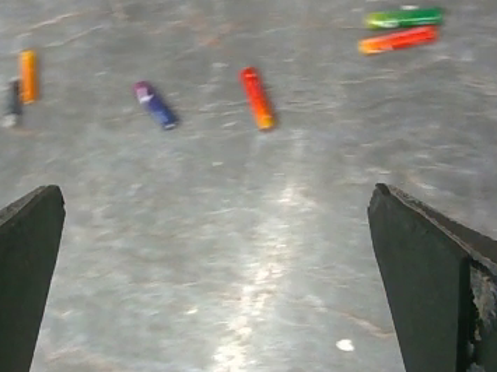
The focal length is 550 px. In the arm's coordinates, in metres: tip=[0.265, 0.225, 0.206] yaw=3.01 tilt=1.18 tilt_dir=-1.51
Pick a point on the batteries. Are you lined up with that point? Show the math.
Batteries: at (256, 97)
Where the gripper would land if lowered vertically: (356, 235)
Offset right in the image ≈ -0.056 m
Offset up in the image ≈ 0.089 m
Image right, in the arm's axes = (cos(yaw), sin(yaw)) = (cos(3.01), sin(3.01)) = (-0.991, 0.131)
Image up, in the arm's axes = (-sin(yaw), cos(yaw)) = (-0.131, -0.991)
Move = offset right × image right + offset up × image up = -0.056 × (-0.991, 0.131) + 0.089 × (-0.131, -0.991) = (0.044, -0.096) m
New position = tip + move = (0.265, 0.225) + (0.044, -0.096) = (0.309, 0.129) m
Length of the move = √(0.044² + (-0.096)²) = 0.106 m
Lined up (within 0.02 m)? 0.106 ≥ 0.02, so no
